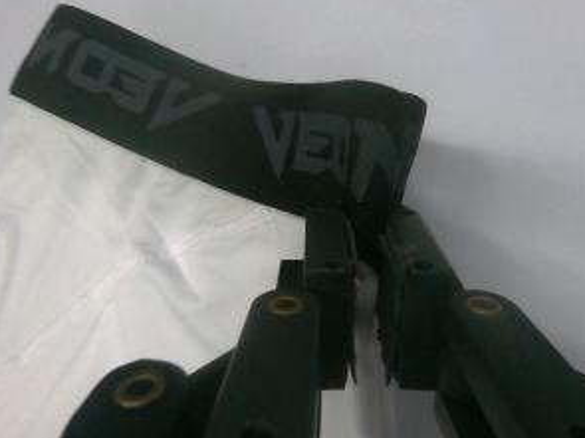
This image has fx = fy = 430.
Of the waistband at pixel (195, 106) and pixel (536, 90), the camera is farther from pixel (536, 90).
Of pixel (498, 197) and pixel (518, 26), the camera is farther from pixel (518, 26).
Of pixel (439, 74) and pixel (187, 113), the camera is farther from pixel (439, 74).
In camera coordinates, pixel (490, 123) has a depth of 14.3 centimetres.
